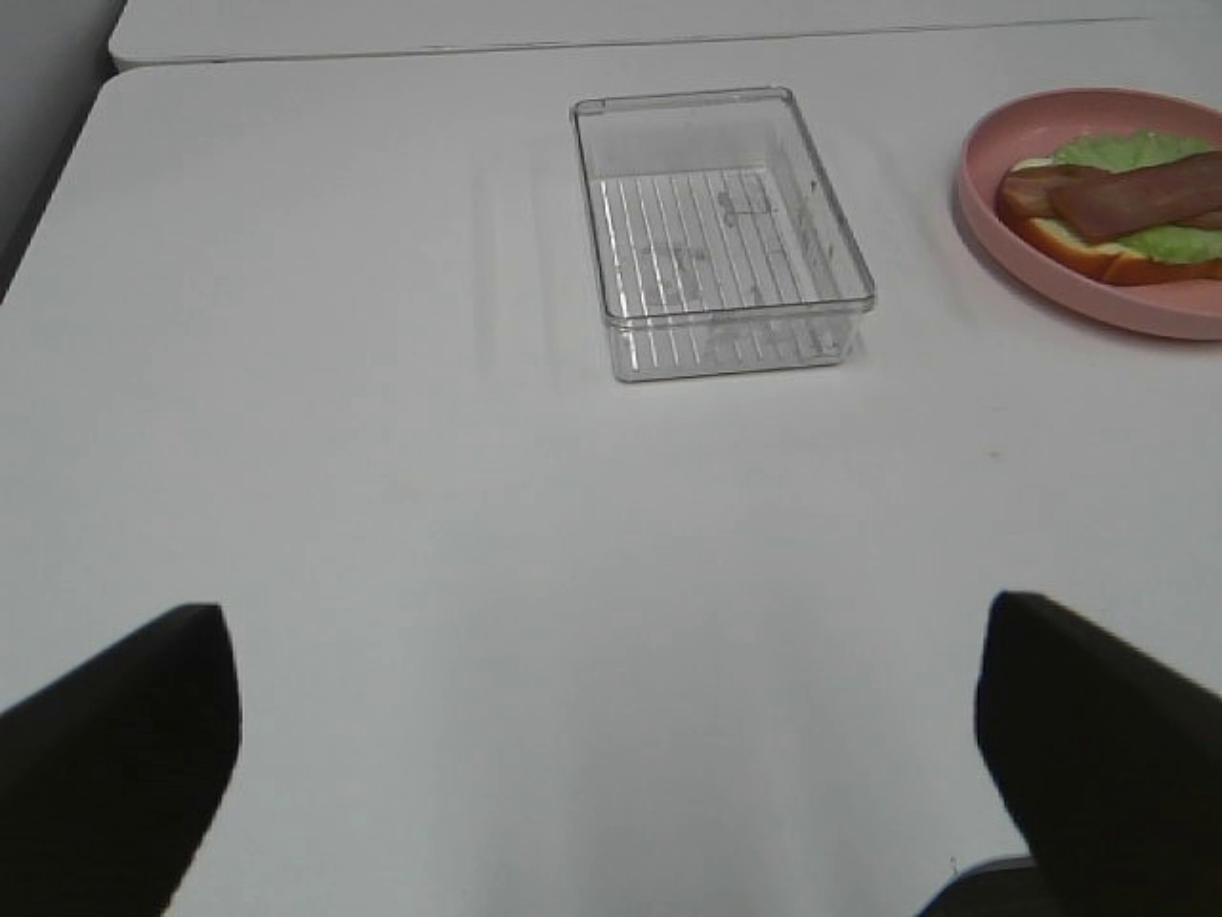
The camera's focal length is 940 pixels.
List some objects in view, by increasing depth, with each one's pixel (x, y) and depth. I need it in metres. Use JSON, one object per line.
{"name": "sandwich with bacon", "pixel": [1144, 207], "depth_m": 0.519}
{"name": "pink plate", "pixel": [1022, 128], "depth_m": 0.595}

